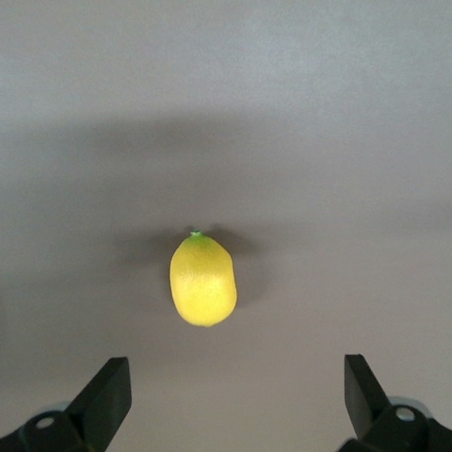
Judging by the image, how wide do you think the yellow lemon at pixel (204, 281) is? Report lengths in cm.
About 5.7cm, judging by the image.
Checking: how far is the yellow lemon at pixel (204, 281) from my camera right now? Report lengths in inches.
12.3in or so.
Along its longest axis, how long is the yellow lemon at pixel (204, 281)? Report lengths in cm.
My estimate is 8.9cm.
